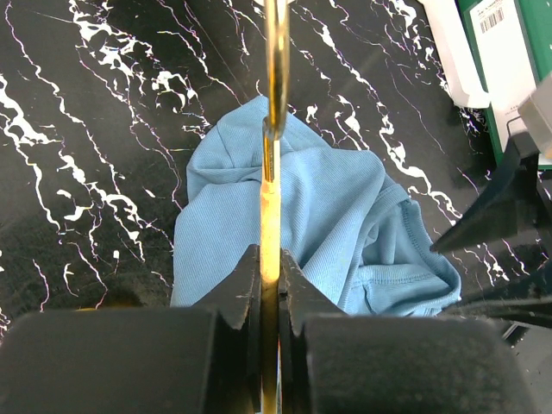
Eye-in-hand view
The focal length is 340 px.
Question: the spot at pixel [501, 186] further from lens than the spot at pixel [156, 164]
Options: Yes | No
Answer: No

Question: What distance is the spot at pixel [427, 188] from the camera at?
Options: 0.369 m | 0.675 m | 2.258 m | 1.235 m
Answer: 0.369 m

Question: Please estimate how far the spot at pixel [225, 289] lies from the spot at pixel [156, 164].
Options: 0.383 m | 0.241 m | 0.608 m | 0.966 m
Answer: 0.241 m

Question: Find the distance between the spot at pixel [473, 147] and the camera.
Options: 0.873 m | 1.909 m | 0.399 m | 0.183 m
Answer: 0.399 m

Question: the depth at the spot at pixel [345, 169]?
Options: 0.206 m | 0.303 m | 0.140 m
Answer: 0.303 m

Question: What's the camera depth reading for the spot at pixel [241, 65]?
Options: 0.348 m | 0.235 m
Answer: 0.348 m

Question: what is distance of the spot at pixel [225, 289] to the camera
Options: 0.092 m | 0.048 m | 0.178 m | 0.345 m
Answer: 0.092 m

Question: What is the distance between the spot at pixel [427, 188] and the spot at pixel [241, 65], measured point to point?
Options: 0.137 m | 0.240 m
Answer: 0.240 m

